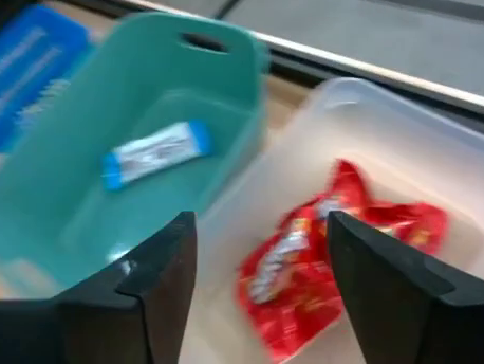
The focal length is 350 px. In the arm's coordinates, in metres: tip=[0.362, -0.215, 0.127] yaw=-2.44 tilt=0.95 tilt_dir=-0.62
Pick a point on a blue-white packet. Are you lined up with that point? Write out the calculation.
Blue-white packet: at (159, 152)
Spot straight below the gripper: (314, 295)
Offset right in the picture ≈ -0.112 m
Offset up in the picture ≈ 0.118 m
Picture right, in the arm's axes = (cos(yaw), sin(yaw)) = (cos(-2.44), sin(-2.44)) = (-0.764, -0.645)
Picture up, in the arm's axes = (-sin(yaw), cos(yaw)) = (0.645, -0.764)
Move = offset right × picture right + offset up × picture up = -0.112 × (-0.764, -0.645) + 0.118 × (0.645, -0.764) = (0.162, -0.018) m
New position = tip + move = (0.362, -0.215) + (0.162, -0.018) = (0.524, -0.233) m
Length of the move = √(0.162² + (-0.018)²) = 0.163 m
Lined up (within 0.02 m)? 0.163 ≥ 0.02, so no
